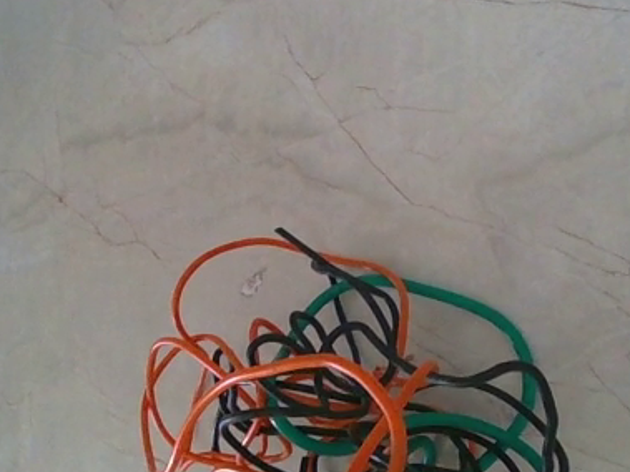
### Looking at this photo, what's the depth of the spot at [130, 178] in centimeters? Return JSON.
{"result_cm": 21.7}

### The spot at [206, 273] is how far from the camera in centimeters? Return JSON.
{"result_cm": 20.0}

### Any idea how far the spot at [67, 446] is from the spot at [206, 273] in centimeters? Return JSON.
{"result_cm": 9.3}

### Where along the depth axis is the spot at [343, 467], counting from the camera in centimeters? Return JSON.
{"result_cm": 16.5}

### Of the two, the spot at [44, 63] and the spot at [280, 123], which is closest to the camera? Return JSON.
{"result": "spot at [280, 123]"}

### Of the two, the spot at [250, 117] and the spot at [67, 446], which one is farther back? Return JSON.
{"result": "spot at [67, 446]"}

